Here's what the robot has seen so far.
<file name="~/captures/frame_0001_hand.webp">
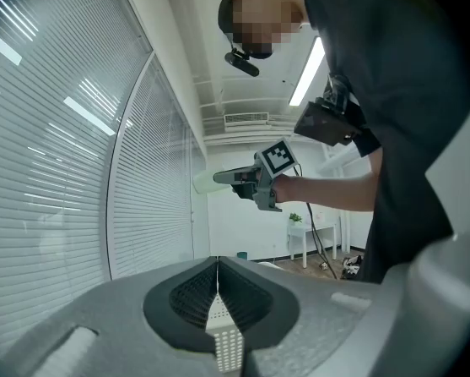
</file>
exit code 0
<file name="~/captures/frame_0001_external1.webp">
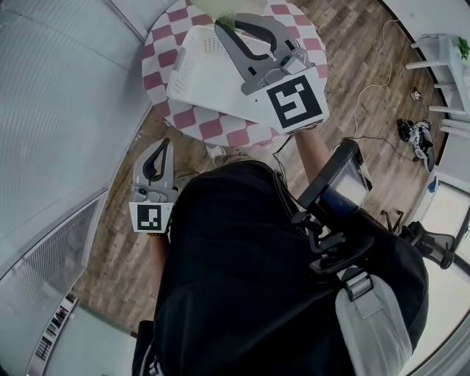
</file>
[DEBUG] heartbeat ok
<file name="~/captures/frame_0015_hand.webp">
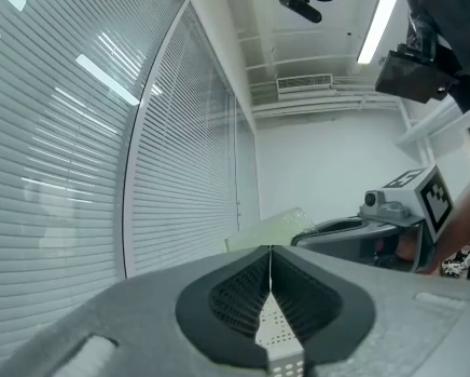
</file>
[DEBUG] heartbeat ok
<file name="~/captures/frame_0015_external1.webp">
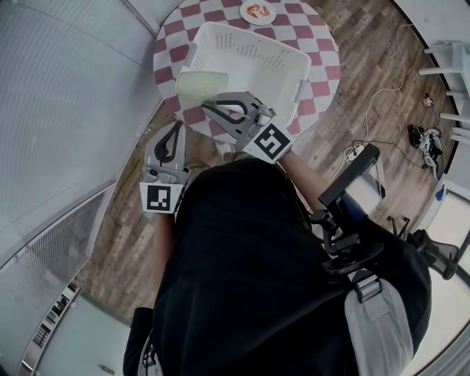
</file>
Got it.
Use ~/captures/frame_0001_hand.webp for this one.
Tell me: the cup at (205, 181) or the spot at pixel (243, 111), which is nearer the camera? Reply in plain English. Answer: Should be the cup at (205, 181).
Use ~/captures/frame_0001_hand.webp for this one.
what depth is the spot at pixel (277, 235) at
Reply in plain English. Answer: The spot at pixel (277, 235) sits about 2.61 metres away.
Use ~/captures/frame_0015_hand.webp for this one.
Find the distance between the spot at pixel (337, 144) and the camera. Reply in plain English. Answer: Roughly 2.37 metres from the viewpoint.
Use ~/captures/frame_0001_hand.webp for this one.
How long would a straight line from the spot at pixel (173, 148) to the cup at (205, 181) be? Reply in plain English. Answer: approx 0.97 metres
